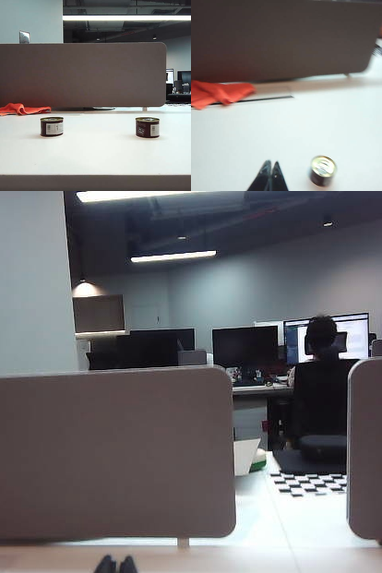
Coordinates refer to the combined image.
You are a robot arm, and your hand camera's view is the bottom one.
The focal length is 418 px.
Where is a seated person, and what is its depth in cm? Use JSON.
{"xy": [321, 333], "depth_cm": 270.0}
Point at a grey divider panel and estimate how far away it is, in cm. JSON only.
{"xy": [43, 454], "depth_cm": 78.8}
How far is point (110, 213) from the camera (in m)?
5.629
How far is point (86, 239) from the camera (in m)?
5.751
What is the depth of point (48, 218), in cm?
208.7
